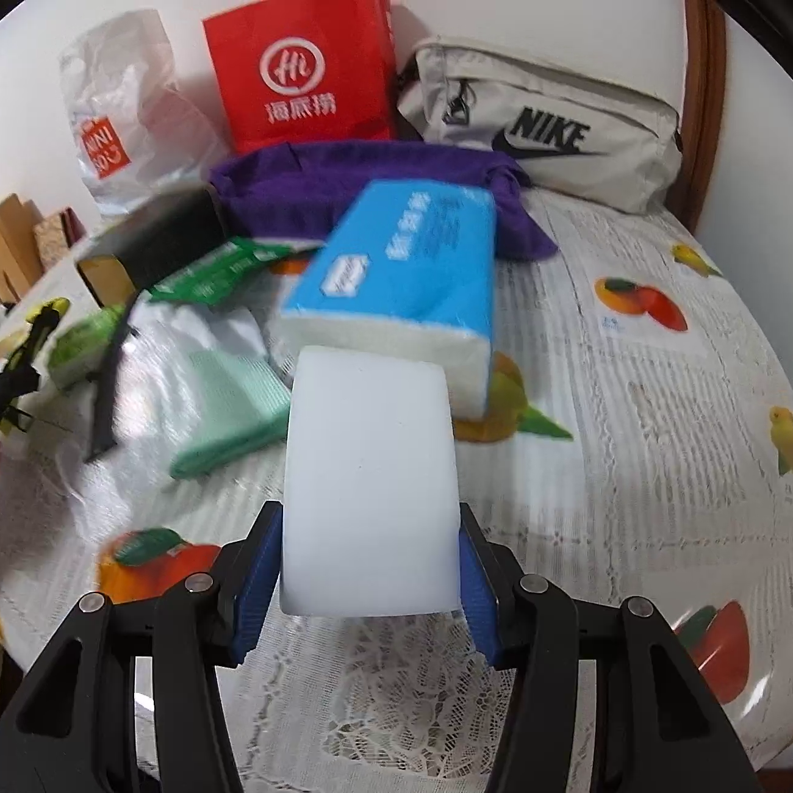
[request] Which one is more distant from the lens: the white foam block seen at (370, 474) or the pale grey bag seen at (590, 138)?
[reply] The pale grey bag
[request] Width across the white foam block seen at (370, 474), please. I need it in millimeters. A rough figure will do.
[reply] 51 mm
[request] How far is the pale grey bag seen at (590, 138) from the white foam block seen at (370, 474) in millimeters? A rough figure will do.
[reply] 447 mm
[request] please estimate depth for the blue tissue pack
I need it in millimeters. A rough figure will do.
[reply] 147 mm
